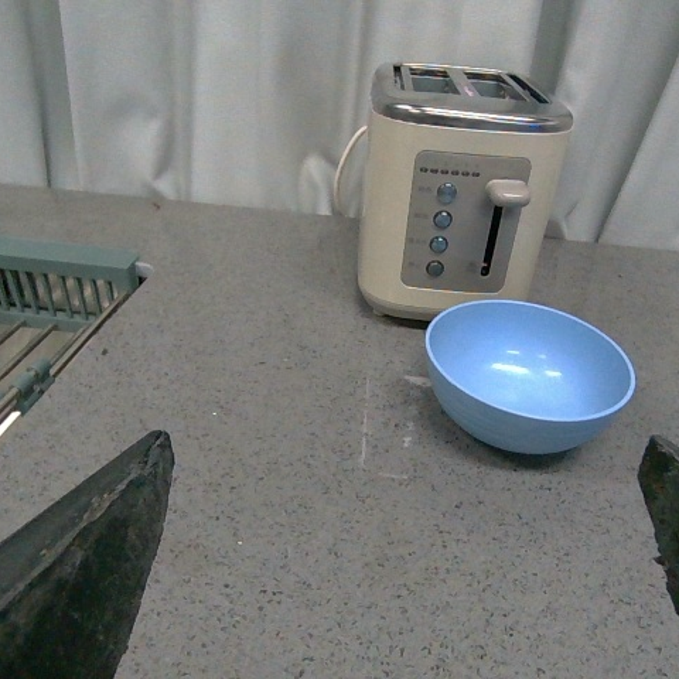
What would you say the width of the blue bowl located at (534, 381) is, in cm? 13.2 cm
